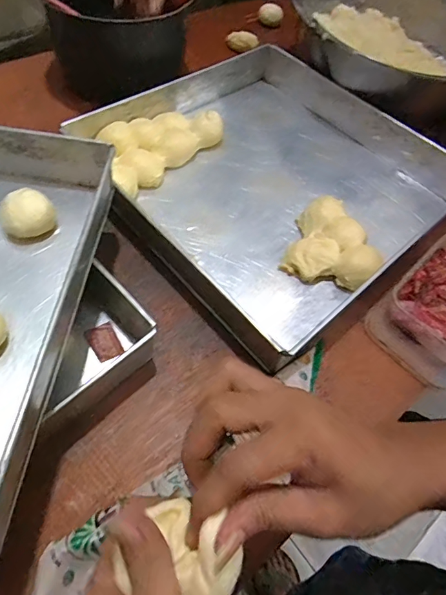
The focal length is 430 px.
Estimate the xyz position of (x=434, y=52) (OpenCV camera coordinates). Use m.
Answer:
(0.418, -0.486, 0.817)

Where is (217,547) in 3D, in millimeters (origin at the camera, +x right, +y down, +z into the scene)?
(-3, 109, 205)

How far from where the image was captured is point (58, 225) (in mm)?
446

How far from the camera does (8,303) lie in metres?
0.397

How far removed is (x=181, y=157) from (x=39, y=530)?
470mm

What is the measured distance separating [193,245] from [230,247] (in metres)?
0.047

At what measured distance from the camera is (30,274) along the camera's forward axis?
41.6 cm

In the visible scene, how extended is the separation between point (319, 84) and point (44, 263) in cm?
54.5

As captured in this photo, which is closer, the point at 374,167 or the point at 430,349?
the point at 430,349

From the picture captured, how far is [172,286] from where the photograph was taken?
1.662 feet

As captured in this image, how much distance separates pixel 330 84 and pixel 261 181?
0.226m

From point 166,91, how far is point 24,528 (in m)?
0.570

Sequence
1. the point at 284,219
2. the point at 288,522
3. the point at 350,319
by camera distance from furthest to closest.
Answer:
1. the point at 284,219
2. the point at 350,319
3. the point at 288,522

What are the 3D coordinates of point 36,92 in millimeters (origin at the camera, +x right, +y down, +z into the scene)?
(-307, -338, 671)

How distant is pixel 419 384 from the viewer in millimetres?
482

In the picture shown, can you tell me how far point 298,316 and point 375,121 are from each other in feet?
1.161

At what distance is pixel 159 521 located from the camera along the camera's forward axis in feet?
0.731

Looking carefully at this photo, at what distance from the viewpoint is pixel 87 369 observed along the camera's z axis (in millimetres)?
437

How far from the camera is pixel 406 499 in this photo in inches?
8.98

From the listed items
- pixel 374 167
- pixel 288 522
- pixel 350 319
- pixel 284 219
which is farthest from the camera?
pixel 374 167

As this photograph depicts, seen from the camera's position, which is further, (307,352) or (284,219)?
(284,219)

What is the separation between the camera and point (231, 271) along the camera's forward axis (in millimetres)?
523

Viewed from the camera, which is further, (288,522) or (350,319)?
(350,319)
